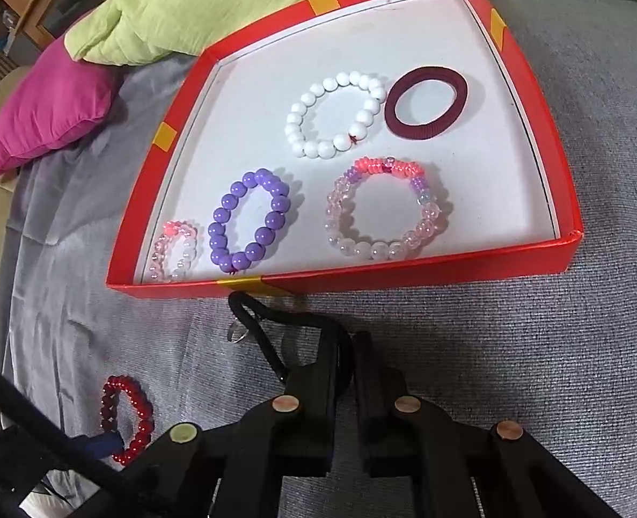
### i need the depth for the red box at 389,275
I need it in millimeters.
117 millimeters

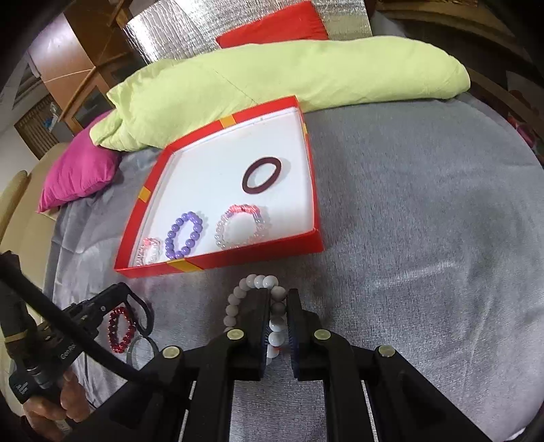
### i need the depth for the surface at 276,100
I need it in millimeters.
285 millimeters

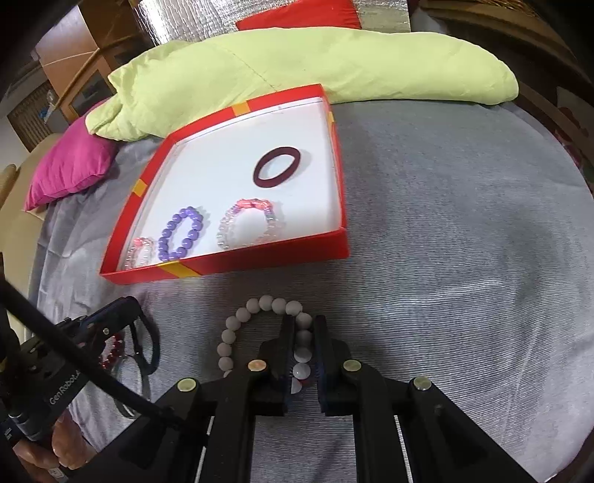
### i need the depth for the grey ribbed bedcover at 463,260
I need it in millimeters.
127 millimeters

